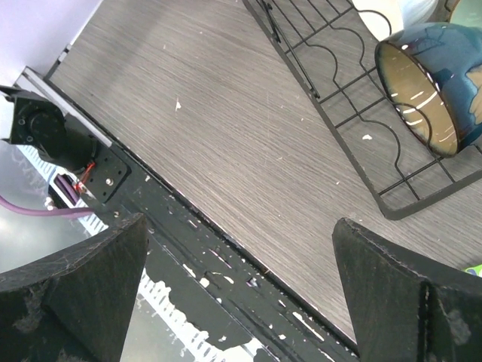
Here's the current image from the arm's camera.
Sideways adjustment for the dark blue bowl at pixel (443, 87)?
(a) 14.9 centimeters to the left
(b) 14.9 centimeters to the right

b

